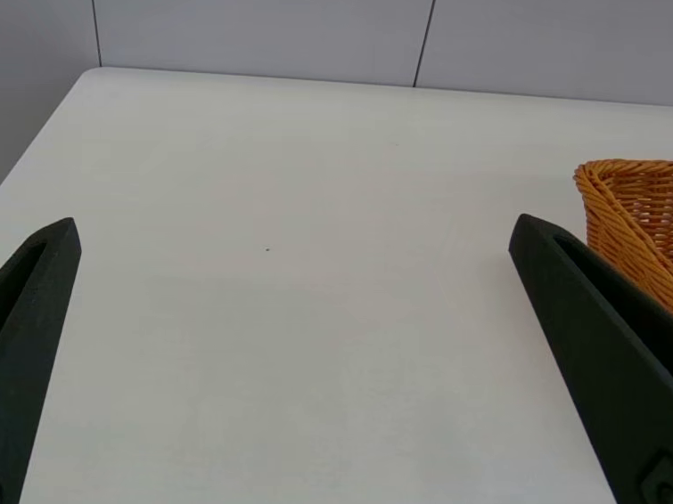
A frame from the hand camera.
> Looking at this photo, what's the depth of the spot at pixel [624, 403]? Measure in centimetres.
It's 9.3 cm away.
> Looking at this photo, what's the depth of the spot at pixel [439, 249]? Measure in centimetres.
It's 48.7 cm away.
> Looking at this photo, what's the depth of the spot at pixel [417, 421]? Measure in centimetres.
It's 35.0 cm away.
